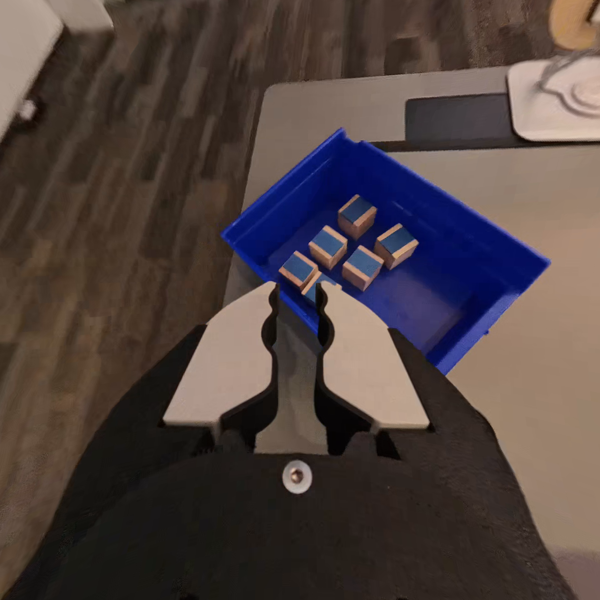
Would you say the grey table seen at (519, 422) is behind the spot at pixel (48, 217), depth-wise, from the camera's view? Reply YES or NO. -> NO
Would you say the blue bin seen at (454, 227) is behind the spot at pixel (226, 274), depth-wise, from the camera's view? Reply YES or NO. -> NO
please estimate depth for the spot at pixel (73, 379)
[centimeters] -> 117.2 centimeters
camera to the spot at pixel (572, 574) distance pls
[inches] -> 10.0 inches
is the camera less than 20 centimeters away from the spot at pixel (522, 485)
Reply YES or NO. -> NO
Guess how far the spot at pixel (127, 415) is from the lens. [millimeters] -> 63 millimeters
